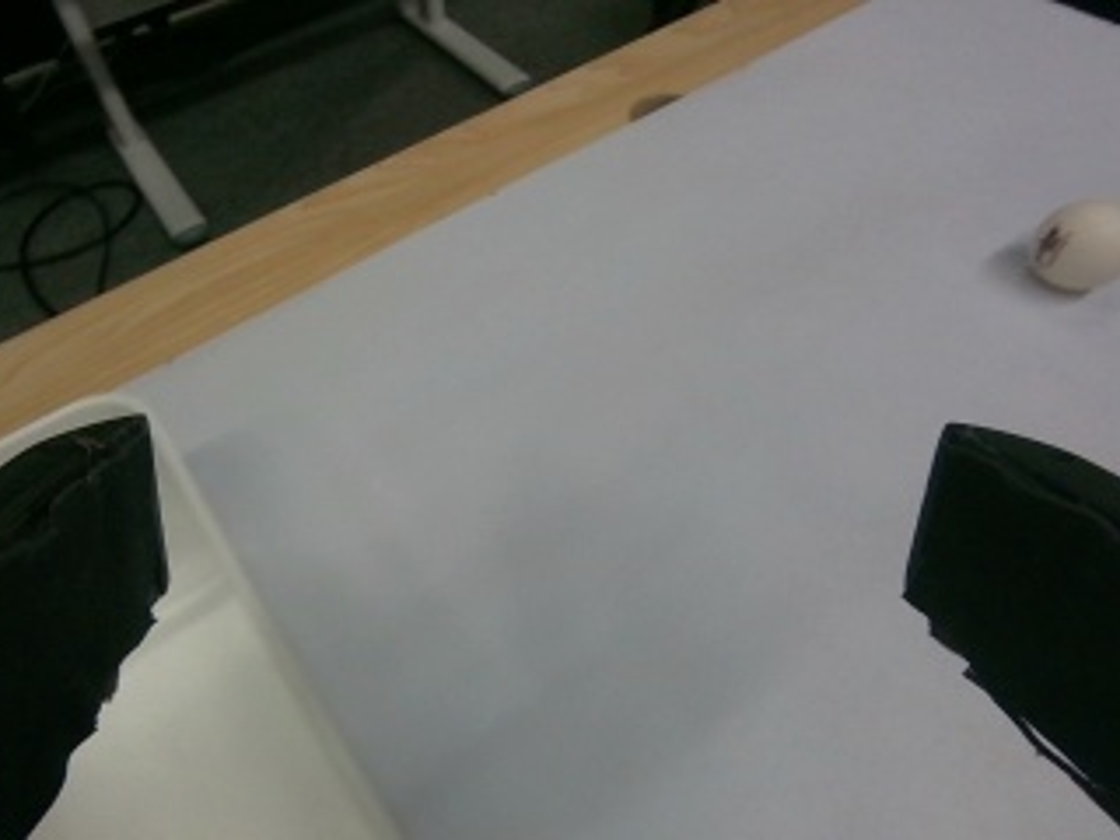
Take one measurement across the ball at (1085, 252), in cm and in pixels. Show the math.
Actual size ≈ 4.0 cm
Edges: (1085, 201), (1085, 292)
Size in the image = 292 - 201 = 91 px
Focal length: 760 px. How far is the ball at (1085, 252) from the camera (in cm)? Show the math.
Depth = focal length * actual size / size in the image = 760 * 4.0 / 91 = 33.4 cm
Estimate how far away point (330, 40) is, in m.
1.828
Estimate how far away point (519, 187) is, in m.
0.434
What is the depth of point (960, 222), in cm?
38.8
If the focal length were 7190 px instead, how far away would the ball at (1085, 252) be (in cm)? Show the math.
Depth = focal length * actual size / size in the image = 7190 * 4.0 / 91 = 316.0 cm
